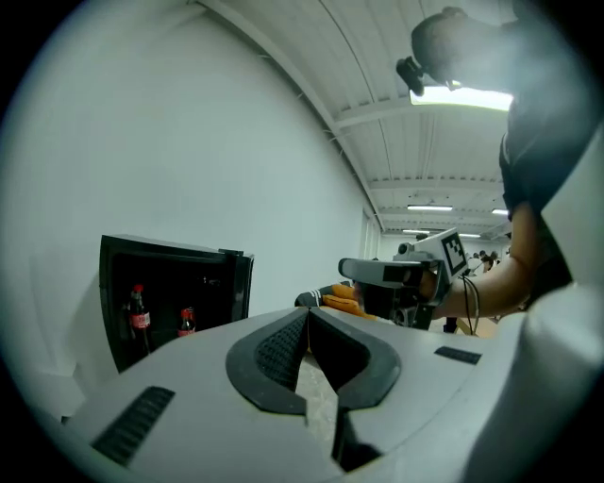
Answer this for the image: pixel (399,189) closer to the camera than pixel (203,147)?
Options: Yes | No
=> No
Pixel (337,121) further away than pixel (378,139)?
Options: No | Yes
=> No
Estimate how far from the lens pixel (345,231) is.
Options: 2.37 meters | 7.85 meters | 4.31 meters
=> 2.37 meters
